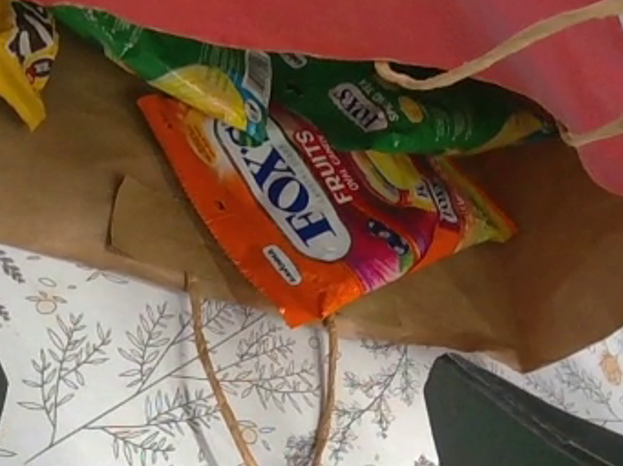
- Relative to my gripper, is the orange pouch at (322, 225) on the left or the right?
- Going by the photo, right.
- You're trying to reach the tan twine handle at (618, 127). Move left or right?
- For the tan twine handle at (618, 127), it's right.
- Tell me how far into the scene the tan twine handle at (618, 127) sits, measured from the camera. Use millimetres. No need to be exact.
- Roughly 215 millimetres.
